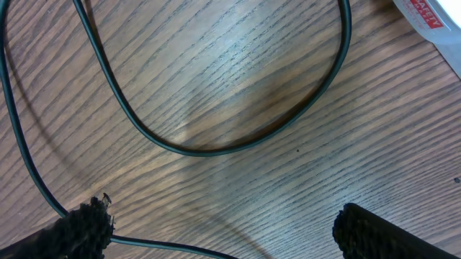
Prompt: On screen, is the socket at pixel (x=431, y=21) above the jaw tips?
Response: Yes.

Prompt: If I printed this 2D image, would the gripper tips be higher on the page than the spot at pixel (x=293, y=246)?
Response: Yes.

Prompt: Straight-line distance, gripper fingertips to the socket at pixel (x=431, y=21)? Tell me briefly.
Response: The distance from the fingertips to the socket at pixel (x=431, y=21) is 11.8 cm.

